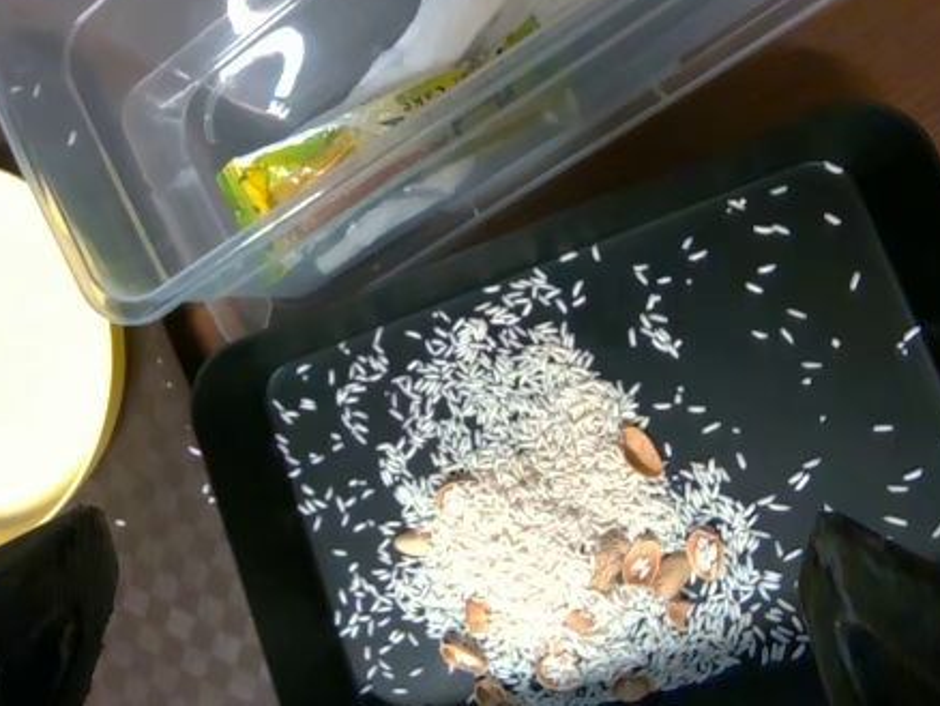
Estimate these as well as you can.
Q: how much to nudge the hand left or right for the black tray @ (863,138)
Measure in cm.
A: Should be 13 cm to the right.
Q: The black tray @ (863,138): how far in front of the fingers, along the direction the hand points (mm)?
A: 158 mm forward.
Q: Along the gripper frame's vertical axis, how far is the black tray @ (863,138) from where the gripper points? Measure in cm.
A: It's 3 cm up in the gripper's frame.
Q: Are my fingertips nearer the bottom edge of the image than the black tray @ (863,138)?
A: Yes.
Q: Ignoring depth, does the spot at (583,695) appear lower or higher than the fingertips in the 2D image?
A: In the 2D image, the spot at (583,695) appears lower than the fingertips.
